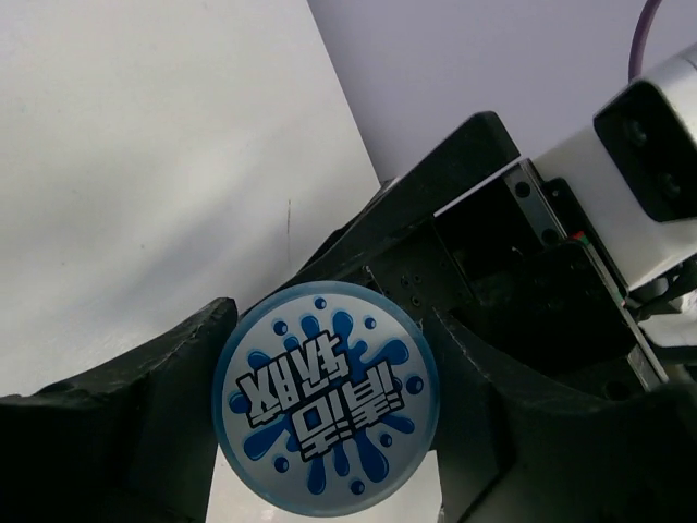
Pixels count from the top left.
- Checking: how far is the surface at (66, 101) from my camera right now?
- 12.0 inches
- What is the distance between the camera and the surface at (248, 332)?
- 4.7 inches
- Determine whether the surface at (317, 470) is located at a distance greater than 8 inches from the camera. True or false?
- false
